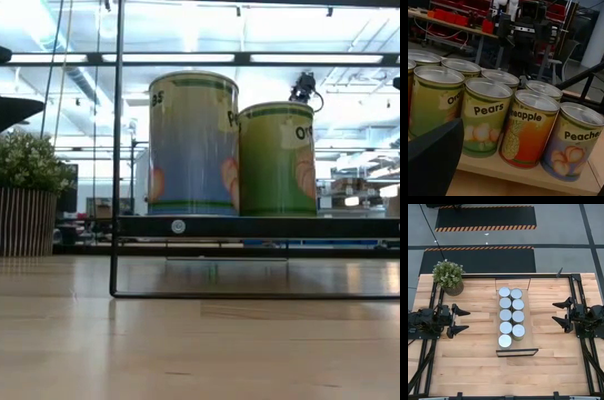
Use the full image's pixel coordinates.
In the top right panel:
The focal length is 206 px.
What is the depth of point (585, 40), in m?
4.82
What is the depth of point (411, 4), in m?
3.44
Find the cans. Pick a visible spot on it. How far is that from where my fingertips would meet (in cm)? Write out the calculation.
Where the fingertips would meet: at (539, 131), depth ≈ 11.0 cm
Cans: at (482, 122), depth ≈ 26.6 cm
Forward = object depth − fingertip depth = 26.6 − 11.0 = 15.6 cm
Right of the fingertips ≈ -5.9 cm
Down from the fingertips ≈ 1.6 cm
Total distance = √(forward² + right² + down²) = √(15.6² + (-5.9)² + 1.6²) = 16.8 cm
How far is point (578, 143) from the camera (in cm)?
28.5
